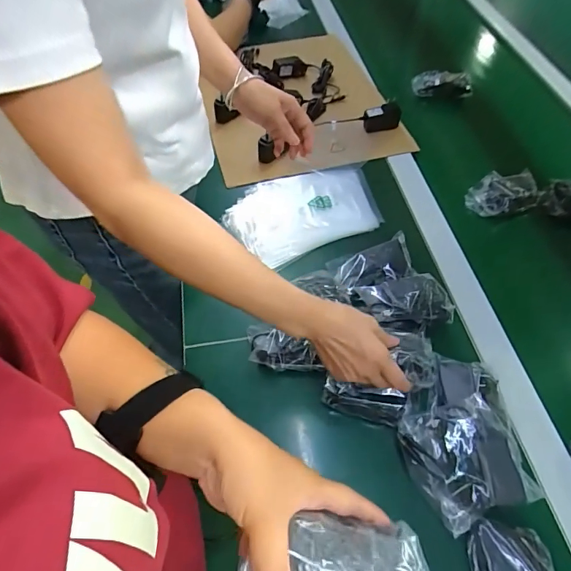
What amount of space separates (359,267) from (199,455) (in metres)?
0.400

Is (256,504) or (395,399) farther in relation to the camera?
(395,399)

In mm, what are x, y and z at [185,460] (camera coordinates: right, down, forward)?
(-68, 118, 279)

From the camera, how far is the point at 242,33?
1.023m

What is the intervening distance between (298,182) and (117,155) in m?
0.454

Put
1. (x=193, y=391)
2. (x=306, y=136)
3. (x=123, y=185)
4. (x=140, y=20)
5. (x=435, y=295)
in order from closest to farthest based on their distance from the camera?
(x=193, y=391), (x=123, y=185), (x=140, y=20), (x=435, y=295), (x=306, y=136)

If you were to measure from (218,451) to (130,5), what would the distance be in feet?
1.289

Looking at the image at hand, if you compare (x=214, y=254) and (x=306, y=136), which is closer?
(x=214, y=254)

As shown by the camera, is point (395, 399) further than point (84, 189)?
Yes

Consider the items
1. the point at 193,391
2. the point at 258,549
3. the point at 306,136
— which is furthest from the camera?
the point at 306,136

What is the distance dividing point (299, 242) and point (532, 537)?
47.7 centimetres

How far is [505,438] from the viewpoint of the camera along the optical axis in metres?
0.466

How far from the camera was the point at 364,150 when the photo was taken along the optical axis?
816mm

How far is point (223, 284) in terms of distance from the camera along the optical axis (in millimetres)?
392

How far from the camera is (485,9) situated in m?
1.412

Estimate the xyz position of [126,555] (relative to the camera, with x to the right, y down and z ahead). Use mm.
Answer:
(-70, 119, 183)

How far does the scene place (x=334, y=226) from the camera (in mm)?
694

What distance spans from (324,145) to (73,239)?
1.617 ft

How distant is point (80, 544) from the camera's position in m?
0.166

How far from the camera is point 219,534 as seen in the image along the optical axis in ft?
1.450

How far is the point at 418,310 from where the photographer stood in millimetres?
531

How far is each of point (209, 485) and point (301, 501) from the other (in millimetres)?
65

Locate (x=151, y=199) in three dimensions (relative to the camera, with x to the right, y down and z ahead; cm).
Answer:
(-11.3, -7.2, 34.7)
